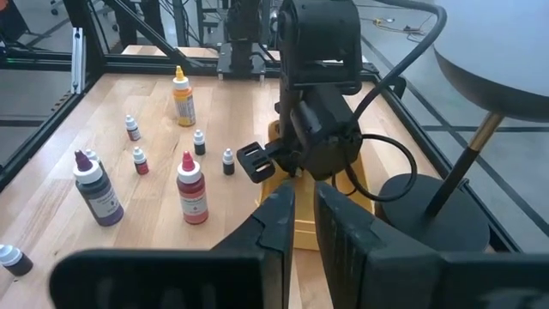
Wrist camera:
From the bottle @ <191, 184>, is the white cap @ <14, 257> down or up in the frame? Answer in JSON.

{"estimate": "down"}

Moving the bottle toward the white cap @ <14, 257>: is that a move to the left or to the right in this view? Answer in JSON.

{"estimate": "left"}

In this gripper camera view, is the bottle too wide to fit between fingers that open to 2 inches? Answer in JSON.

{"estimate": false}

